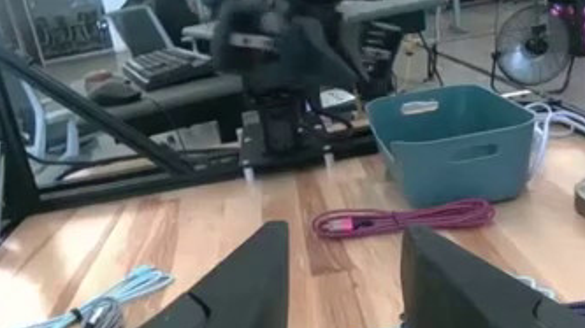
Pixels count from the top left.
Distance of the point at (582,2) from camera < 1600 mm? nope
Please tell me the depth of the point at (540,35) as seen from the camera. ~3709 mm
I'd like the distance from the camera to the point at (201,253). ~577 mm
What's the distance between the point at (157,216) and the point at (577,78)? ~3933 mm
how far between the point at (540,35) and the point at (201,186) ~3533 mm
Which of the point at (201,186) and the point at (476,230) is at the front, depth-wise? the point at (476,230)
